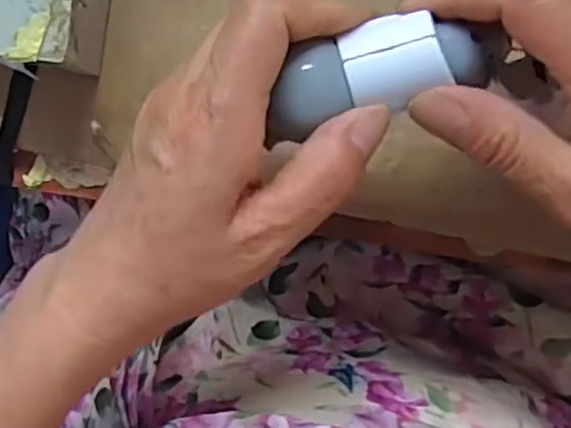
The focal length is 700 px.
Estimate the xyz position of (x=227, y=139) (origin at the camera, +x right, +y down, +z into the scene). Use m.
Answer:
(-0.018, -0.023, 0.211)

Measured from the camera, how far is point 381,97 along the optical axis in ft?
0.757

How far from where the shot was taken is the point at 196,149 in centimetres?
21.1

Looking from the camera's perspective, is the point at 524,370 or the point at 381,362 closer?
the point at 381,362

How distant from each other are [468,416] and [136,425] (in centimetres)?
14.5

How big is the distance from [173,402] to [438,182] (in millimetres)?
157

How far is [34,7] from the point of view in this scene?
25.6cm

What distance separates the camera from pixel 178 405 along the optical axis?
332 mm

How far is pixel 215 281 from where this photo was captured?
0.744ft

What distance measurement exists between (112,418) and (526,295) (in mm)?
212

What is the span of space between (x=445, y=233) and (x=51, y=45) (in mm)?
189

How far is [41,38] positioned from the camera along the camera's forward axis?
25.7 centimetres

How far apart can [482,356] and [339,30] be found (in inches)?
9.09

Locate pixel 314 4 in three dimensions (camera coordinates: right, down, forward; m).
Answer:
(0.008, -0.065, 0.217)

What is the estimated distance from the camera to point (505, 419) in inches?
13.29

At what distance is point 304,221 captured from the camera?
0.226 meters

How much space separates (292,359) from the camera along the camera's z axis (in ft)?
1.148

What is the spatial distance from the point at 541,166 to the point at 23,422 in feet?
0.631

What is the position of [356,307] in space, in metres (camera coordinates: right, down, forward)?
(0.036, 0.050, 0.408)
